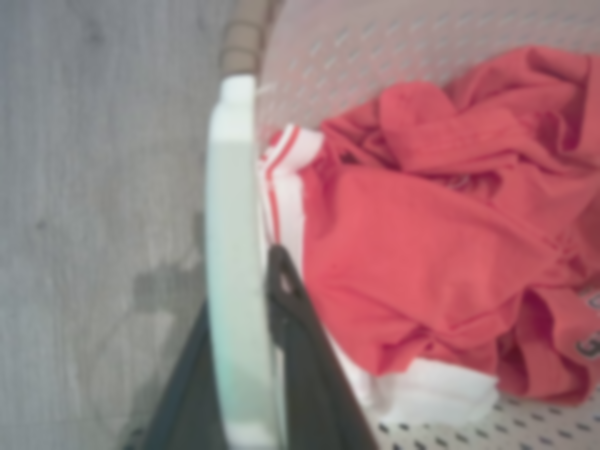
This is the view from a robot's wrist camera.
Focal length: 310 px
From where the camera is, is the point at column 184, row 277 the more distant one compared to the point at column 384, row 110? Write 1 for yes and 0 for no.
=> 1
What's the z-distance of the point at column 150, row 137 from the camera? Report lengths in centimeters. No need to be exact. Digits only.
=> 36
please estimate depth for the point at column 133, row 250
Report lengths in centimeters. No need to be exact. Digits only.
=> 35
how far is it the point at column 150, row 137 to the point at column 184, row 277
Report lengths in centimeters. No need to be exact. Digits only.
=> 18
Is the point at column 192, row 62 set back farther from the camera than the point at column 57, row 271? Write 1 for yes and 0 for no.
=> 1
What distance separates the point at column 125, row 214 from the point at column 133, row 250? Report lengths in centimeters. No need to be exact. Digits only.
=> 5
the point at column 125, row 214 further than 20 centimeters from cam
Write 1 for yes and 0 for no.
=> 1
